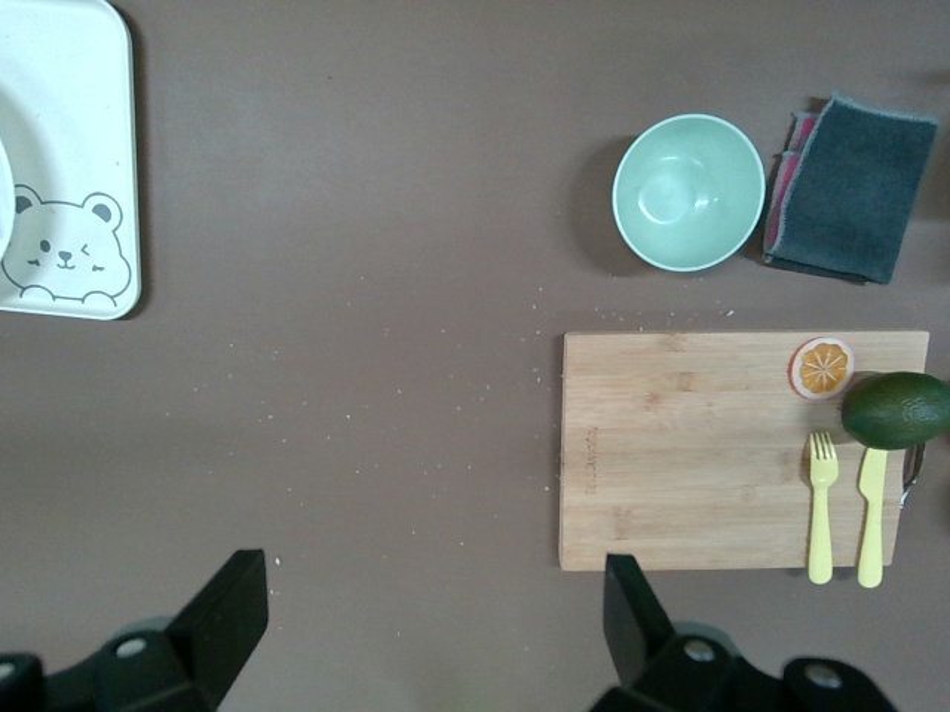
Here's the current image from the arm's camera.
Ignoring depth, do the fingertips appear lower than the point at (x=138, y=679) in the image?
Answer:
no
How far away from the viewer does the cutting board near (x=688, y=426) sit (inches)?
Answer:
20.8
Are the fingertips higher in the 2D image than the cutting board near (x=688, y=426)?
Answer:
no
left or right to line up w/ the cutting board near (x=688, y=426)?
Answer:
right
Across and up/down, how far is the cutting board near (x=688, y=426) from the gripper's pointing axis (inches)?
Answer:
right: 8.2, then down: 1.8
